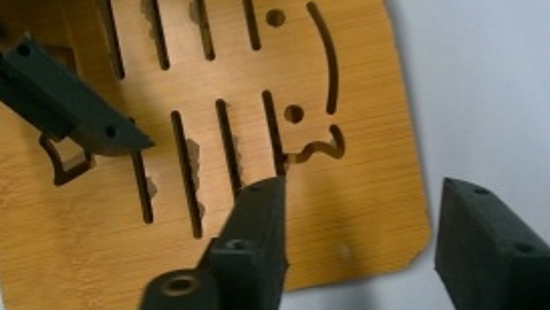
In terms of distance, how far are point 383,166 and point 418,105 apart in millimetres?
38

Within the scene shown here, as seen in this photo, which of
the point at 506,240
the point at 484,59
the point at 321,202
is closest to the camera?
the point at 506,240

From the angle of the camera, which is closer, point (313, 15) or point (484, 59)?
point (313, 15)

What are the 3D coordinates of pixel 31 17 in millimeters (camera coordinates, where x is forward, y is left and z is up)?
(150, 77, 44)

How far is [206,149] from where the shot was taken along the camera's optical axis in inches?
5.60

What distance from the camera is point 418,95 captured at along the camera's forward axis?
6.38 inches

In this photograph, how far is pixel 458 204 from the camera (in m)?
0.084

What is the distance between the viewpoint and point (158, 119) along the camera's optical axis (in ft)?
0.474

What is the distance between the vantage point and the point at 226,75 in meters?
0.143

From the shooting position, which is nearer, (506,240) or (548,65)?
(506,240)

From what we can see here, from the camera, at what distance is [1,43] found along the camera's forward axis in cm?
14.6

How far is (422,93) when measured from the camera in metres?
0.162

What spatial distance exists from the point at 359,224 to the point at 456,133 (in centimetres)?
5.2

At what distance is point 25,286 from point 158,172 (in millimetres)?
57

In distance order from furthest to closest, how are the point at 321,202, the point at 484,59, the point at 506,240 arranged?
the point at 484,59
the point at 321,202
the point at 506,240

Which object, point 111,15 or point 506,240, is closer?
point 506,240

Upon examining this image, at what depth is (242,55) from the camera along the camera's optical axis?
14.2 centimetres

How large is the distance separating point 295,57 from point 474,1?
89mm

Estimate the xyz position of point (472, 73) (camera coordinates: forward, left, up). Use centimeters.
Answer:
(16.2, -7.5, 3.1)

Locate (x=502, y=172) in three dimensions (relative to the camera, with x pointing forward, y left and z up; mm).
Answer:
(144, -79, -6)

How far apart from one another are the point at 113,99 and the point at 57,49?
0.024m

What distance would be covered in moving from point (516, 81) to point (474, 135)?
0.029 m

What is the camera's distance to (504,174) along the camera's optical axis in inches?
5.66
